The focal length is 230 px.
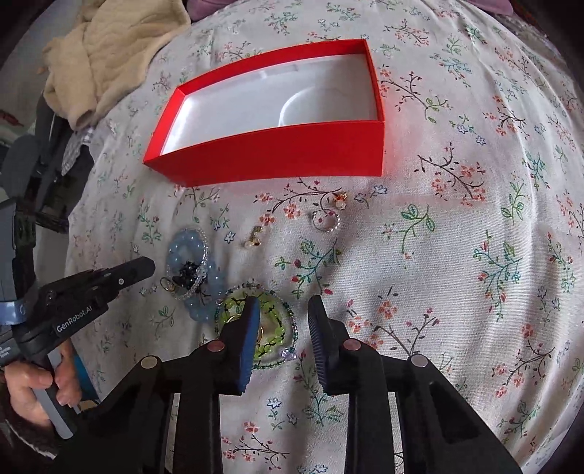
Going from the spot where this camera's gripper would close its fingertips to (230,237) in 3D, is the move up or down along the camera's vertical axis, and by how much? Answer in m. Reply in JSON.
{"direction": "up", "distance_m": 0.043}

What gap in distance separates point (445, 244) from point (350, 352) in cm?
9.0

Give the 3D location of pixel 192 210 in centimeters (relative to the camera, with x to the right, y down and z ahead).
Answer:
(-8.3, -3.2, 18.7)

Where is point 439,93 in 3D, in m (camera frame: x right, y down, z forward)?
(0.134, -0.133, 0.126)

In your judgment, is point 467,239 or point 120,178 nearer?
point 467,239

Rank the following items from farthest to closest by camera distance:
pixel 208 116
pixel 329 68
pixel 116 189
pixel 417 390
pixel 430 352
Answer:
pixel 116 189 → pixel 208 116 → pixel 329 68 → pixel 430 352 → pixel 417 390

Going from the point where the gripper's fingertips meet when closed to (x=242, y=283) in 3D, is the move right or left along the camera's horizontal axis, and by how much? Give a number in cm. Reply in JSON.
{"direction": "left", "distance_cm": 3.1}

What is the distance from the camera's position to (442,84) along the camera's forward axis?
0.408 ft

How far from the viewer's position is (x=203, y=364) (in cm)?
6.7

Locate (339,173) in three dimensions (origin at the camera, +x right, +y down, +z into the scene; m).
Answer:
(0.037, -0.050, 0.146)

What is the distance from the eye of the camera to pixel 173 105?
0.166 m

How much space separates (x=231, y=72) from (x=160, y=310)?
0.225 m

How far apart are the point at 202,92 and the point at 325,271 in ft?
0.645

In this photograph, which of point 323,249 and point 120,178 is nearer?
point 323,249

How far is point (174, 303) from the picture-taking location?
0.175 m

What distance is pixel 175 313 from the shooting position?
17.3 centimetres

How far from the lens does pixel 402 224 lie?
0.405 feet

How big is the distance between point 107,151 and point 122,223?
0.308 metres

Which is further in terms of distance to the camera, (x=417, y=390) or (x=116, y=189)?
(x=116, y=189)

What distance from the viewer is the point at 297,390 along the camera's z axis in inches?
4.98

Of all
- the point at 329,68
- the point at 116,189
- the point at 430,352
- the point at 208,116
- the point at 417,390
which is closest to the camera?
the point at 417,390

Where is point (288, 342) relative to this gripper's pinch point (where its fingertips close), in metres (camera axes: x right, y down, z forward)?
(0.001, 0.025, 0.007)

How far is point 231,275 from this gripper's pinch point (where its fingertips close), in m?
0.052

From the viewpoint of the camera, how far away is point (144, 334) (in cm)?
17.7

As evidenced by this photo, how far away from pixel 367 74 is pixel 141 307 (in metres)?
0.277

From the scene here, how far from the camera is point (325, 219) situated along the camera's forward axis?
0.477 feet

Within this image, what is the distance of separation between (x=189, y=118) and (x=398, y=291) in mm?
221
